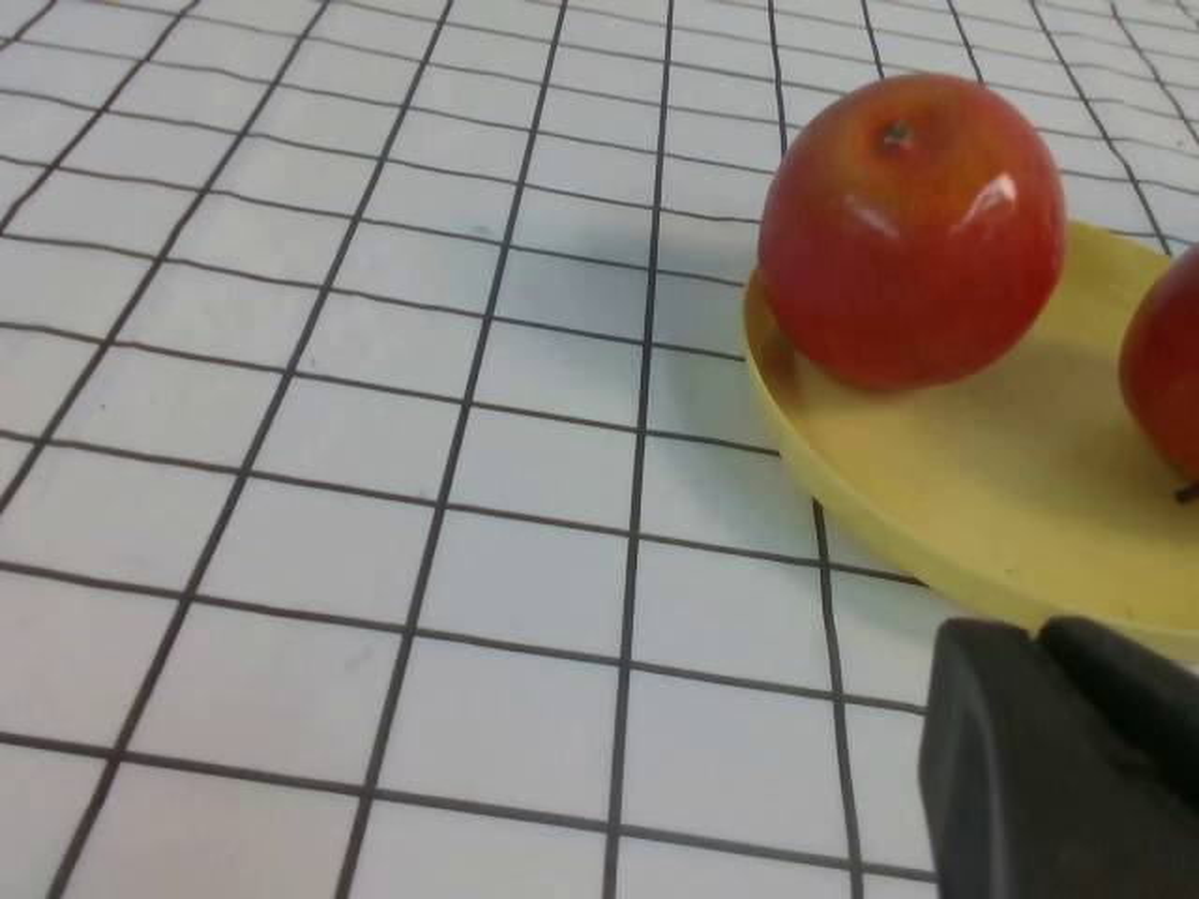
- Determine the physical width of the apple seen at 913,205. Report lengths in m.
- 0.077 m
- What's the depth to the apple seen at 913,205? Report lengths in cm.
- 27.9 cm
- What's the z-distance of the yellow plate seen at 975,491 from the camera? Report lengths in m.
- 0.308 m
